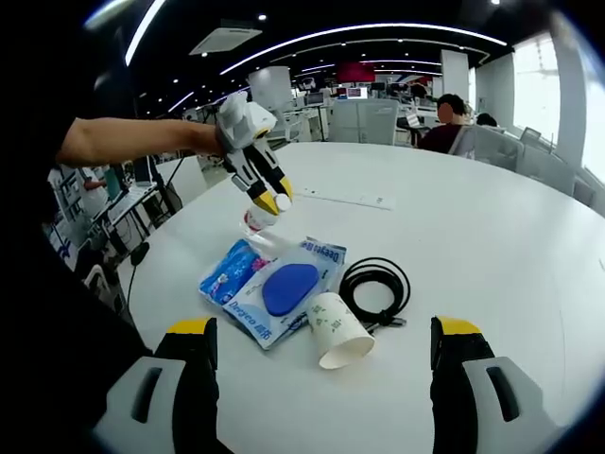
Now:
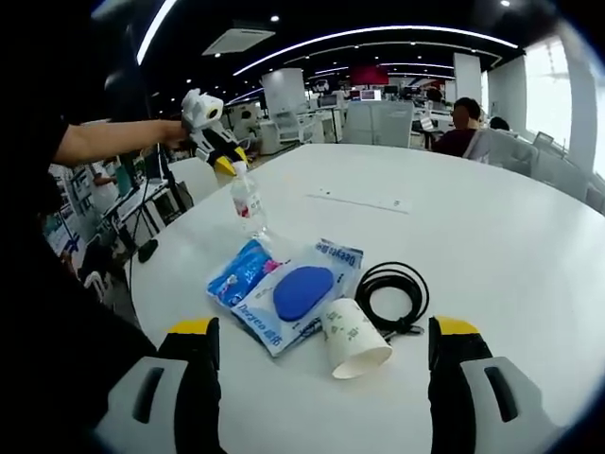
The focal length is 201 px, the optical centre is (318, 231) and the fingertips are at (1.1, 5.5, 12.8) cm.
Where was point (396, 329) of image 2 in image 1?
[379, 321]
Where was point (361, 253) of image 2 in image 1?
[344, 250]
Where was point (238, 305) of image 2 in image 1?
[229, 302]
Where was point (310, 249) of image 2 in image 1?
[296, 247]
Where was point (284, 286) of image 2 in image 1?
[271, 282]
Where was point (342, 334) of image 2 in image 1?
[326, 325]
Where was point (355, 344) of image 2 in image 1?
[339, 335]
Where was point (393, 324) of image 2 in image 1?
[376, 317]
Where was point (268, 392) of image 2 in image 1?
[261, 384]
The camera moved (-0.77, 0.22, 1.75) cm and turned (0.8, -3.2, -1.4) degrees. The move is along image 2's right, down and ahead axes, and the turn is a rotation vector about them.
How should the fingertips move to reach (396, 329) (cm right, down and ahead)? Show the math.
Match in image 1: (379, 321)
Lens distortion: too large to triangulate
Depth ≈ 23.2 cm
Right of the camera ≈ 10.5 cm
Down from the camera ≈ 13.2 cm
From the fingertips = (right, down, depth) - fingertips = (10.5, 13.2, 23.2) - (1.1, 5.5, 12.8) = (9.4, 7.7, 10.4) cm
Between the fingers? no
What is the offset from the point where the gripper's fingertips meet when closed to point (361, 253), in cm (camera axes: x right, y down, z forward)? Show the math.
Match in image 1: (344, 250)
Lens distortion: small
Corrected for the turn = (344, 250) rotated by (-0.8, 3.2, 1.4) degrees = (355, 254)
Parallax in x = 355 - 361 = -6 px, too small to triangulate
Depth ≈ 33.4 cm
Right of the camera ≈ 7.3 cm
Down from the camera ≈ 3.9 cm
From the fingertips = (right, down, depth) - fingertips = (7.3, 3.9, 33.4) - (1.1, 5.5, 12.8) = (6.2, -1.6, 20.6) cm
Between the fingers? no
